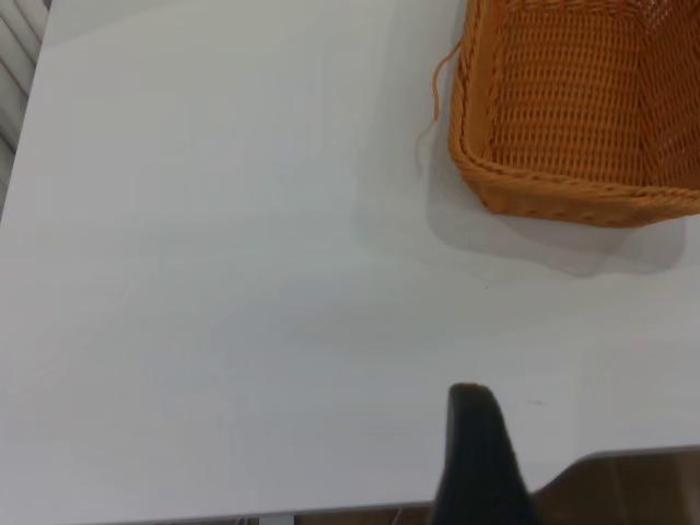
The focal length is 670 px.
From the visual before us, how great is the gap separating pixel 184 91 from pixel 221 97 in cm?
3.6

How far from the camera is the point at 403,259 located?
53.6cm

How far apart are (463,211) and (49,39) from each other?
1.444 feet

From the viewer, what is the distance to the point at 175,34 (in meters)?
0.659

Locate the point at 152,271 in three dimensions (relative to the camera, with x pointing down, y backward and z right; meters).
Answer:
(0.001, -0.539, -0.164)

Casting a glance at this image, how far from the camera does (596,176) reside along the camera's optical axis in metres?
0.560

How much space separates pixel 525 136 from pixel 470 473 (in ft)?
1.727

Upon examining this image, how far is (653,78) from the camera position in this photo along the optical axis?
59.5 centimetres

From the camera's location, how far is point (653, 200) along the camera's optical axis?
44.3 cm

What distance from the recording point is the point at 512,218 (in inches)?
21.68

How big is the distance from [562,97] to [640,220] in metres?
0.159

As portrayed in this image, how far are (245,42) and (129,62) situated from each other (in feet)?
0.366

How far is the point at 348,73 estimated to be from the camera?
628 millimetres

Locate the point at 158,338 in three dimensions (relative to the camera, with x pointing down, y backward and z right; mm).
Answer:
(52, -513, -152)

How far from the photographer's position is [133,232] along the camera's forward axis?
1.829 feet

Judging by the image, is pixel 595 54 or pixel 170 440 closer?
pixel 170 440

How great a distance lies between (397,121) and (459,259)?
14.8 cm

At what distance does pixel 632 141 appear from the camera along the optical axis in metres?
0.575

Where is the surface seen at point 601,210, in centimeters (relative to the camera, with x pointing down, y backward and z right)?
(-4.3, -47.7, 17.2)
